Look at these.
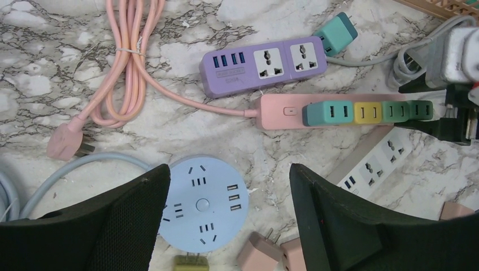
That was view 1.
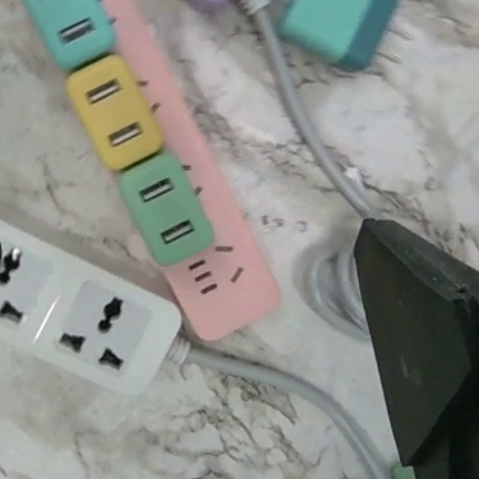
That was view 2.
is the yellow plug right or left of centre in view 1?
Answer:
Right.
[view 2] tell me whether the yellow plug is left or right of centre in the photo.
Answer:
Left.
